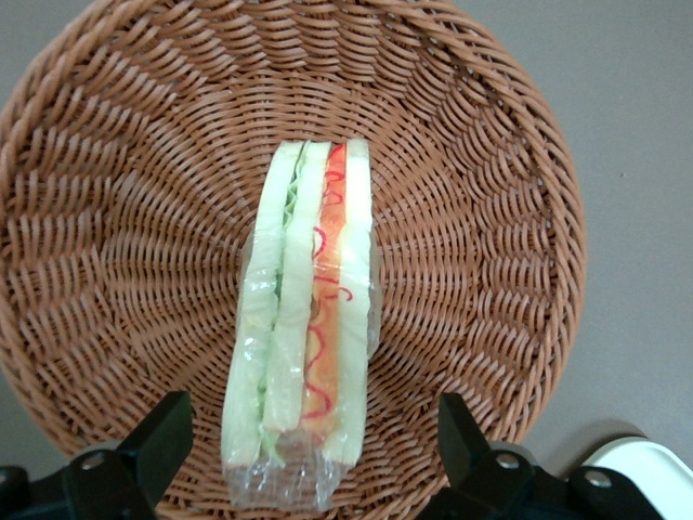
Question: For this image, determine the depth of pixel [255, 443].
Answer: About 13.5 cm.

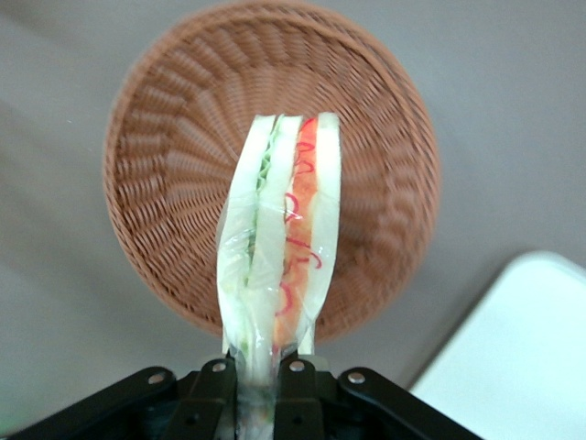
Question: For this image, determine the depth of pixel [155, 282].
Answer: About 33.8 cm.

